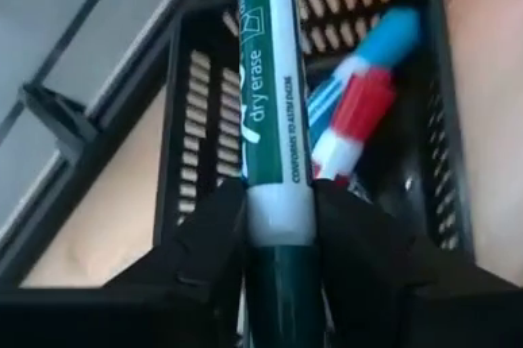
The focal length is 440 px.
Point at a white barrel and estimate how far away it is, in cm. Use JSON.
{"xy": [276, 154], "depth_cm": 9.8}
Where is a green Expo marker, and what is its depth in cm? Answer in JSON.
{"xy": [283, 271], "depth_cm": 8.8}
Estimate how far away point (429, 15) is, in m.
0.147
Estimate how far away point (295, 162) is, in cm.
9.8
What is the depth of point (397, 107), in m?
0.190
